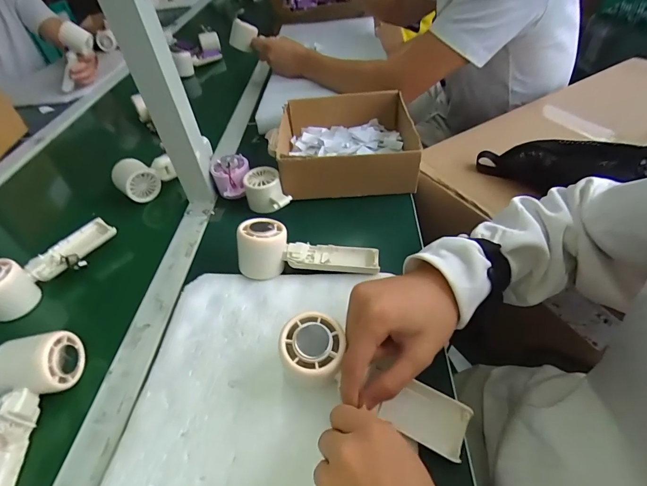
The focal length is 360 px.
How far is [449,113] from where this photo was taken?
851 millimetres

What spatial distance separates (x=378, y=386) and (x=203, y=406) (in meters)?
0.162

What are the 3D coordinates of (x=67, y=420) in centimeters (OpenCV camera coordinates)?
(-25.3, 17.5, 35.4)

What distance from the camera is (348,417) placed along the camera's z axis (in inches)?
9.61

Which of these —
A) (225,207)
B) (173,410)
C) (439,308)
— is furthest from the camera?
(225,207)

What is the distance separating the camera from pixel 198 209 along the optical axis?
0.546 metres

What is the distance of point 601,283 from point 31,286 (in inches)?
25.12

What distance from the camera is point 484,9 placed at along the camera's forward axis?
568mm

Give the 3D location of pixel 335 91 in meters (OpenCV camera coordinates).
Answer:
(0.024, -0.319, 0.754)

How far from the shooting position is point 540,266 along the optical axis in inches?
13.67

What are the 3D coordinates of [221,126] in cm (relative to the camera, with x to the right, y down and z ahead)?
(-33.0, -37.6, 116.3)

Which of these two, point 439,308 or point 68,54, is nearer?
point 439,308

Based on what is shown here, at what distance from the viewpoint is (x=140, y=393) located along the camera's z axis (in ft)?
1.109

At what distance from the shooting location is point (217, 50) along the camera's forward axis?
1034 mm

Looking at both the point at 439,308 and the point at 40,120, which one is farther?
the point at 40,120

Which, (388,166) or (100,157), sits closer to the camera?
(388,166)

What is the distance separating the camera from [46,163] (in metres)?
0.822

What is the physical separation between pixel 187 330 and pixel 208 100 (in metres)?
0.911

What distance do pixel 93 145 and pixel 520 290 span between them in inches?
43.34

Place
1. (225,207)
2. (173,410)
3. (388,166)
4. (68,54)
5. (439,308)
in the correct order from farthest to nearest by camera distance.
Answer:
(68,54), (225,207), (388,166), (173,410), (439,308)

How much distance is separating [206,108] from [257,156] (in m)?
0.454

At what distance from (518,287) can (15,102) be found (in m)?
1.396

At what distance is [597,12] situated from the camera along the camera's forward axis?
171.2 centimetres
